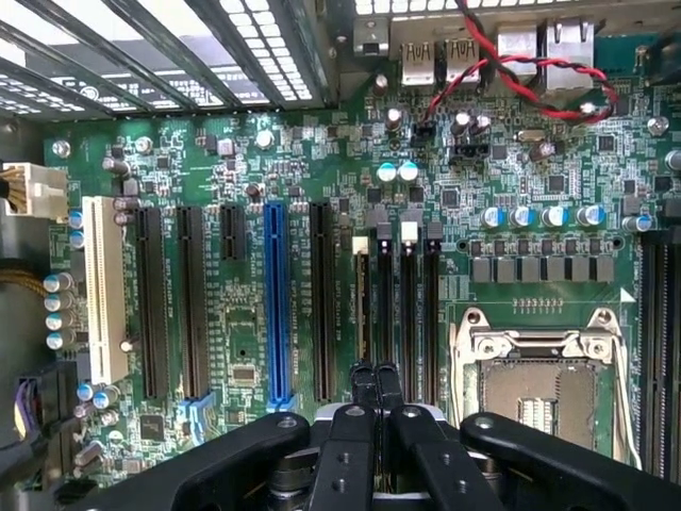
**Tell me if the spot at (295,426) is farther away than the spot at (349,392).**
no

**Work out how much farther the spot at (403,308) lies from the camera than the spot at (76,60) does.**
1.9 inches

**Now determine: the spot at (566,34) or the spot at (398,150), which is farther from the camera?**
the spot at (398,150)

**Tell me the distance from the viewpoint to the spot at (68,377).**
7.9 inches

